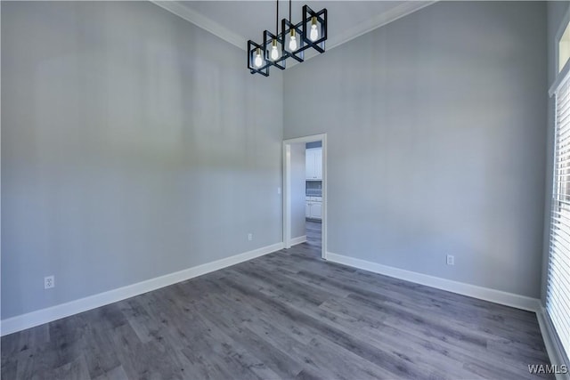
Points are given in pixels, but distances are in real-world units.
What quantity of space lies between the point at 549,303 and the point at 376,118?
8.94ft

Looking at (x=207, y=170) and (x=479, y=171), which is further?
(x=207, y=170)

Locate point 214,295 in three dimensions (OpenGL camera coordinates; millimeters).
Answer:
(-868, -1299, -2852)

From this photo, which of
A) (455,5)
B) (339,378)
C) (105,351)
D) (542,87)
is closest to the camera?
(339,378)

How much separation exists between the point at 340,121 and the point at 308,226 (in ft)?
13.1

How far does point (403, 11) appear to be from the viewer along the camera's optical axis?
10.4ft

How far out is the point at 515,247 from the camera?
2.54 m

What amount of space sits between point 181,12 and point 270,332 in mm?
4112

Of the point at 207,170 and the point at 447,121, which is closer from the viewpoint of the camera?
the point at 447,121

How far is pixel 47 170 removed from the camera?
2305mm

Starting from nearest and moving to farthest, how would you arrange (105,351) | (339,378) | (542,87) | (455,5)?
(339,378) < (105,351) < (542,87) < (455,5)

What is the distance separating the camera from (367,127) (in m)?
3.62

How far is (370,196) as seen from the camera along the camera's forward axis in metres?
3.62

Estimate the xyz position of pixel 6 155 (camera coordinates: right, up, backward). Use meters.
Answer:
(-2.52, 0.31, -2.10)

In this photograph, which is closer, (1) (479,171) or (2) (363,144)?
(1) (479,171)

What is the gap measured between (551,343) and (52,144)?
189 inches

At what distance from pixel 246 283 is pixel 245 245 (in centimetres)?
100

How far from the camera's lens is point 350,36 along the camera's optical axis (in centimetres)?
371

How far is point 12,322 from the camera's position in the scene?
214 cm

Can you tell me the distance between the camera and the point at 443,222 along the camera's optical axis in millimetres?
2959

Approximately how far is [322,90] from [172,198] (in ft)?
10.1

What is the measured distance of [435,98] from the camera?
118 inches

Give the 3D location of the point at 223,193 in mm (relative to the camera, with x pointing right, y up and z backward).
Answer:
(-1008, -58, -3791)
